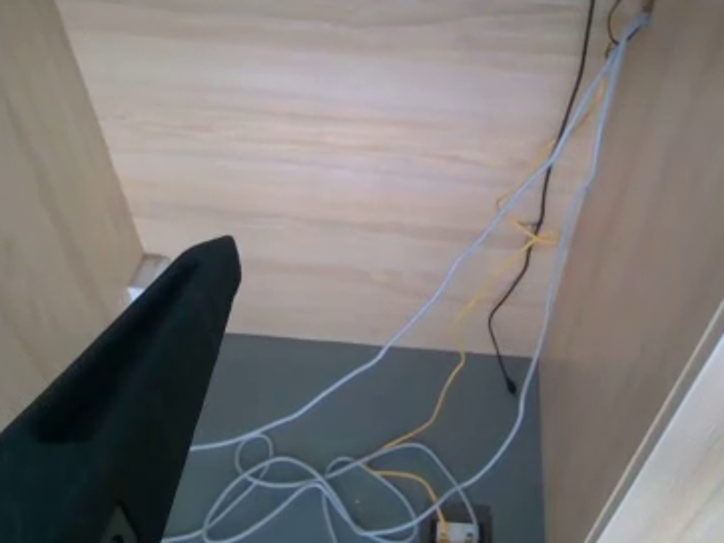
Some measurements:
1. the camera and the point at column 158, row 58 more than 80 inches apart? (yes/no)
No.
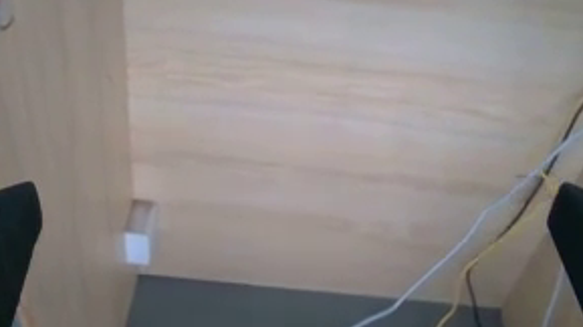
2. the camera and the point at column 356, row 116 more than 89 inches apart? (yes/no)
No.
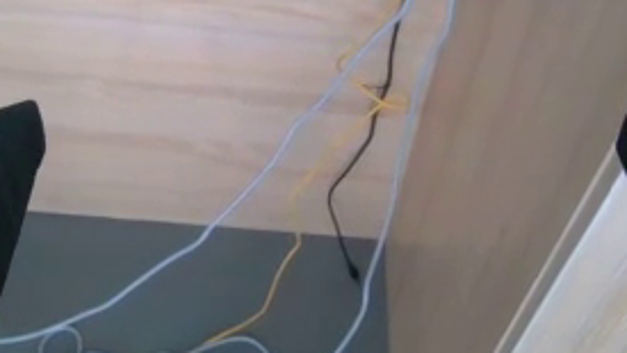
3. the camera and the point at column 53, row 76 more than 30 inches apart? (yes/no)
Yes.
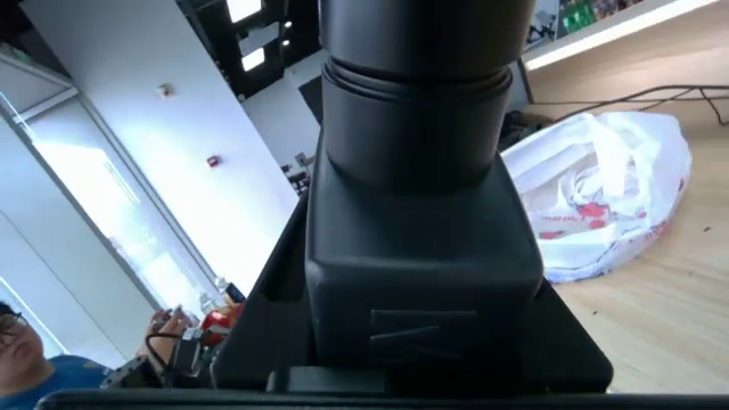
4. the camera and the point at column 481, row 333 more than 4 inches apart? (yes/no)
No.
